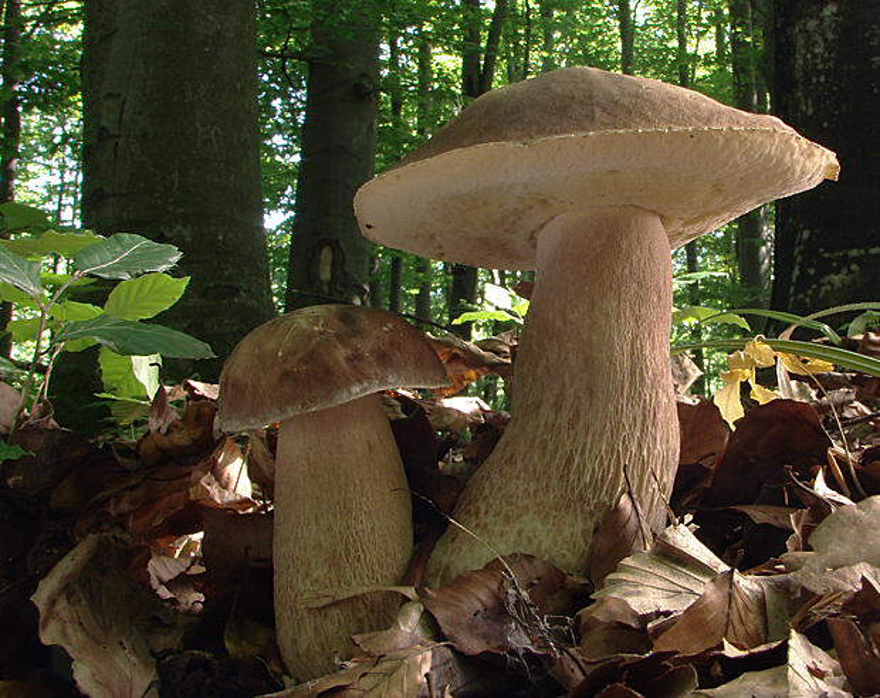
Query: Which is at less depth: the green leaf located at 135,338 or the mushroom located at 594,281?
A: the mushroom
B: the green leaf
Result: B
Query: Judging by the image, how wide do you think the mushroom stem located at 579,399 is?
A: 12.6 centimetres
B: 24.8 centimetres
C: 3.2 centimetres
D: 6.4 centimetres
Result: D
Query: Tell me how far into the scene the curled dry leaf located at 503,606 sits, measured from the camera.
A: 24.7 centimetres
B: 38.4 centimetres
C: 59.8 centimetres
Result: A
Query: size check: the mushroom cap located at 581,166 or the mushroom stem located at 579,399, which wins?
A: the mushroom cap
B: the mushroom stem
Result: A
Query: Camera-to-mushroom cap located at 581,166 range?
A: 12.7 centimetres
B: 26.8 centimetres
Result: B
